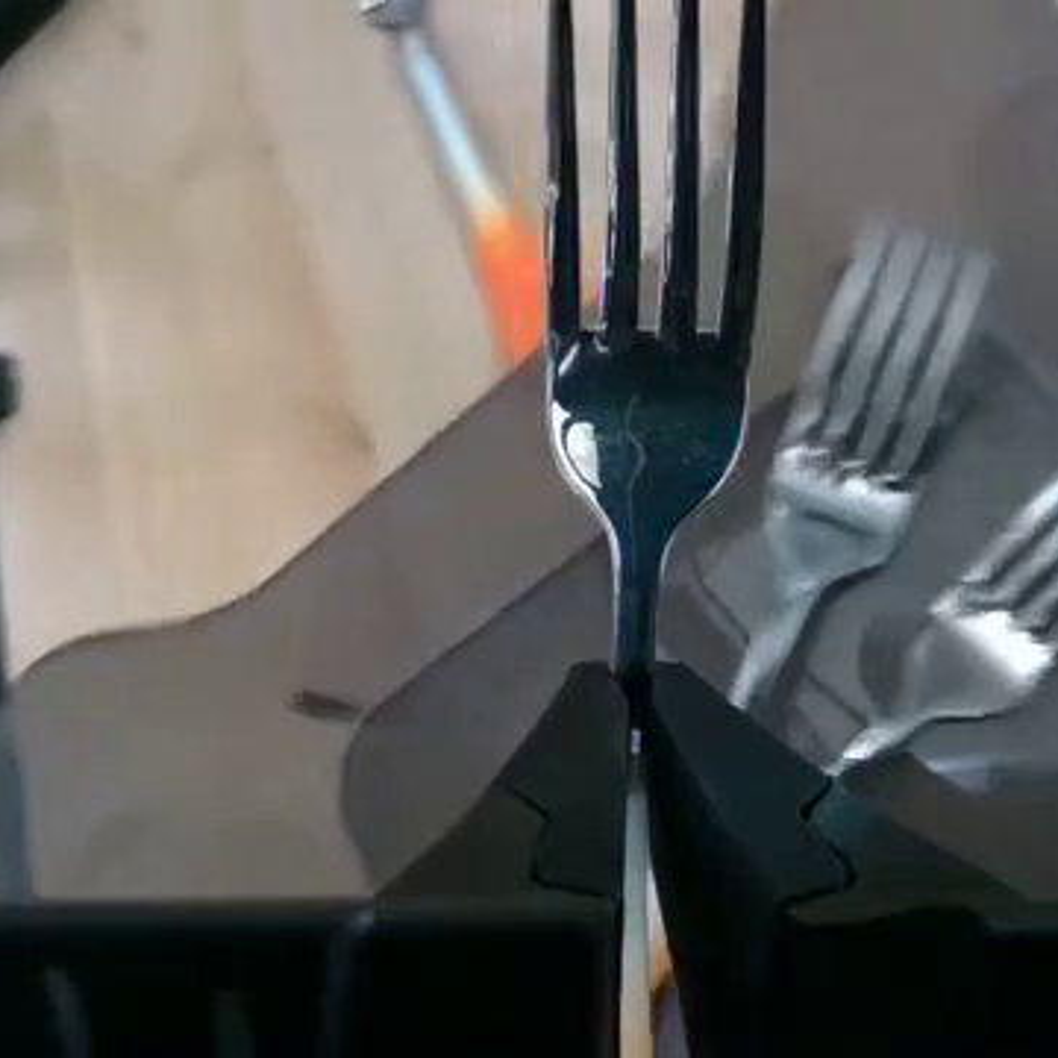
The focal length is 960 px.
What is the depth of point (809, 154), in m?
0.22
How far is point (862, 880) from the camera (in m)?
0.06
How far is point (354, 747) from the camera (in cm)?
23.2
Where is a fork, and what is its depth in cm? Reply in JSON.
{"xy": [903, 307], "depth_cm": 18.3}
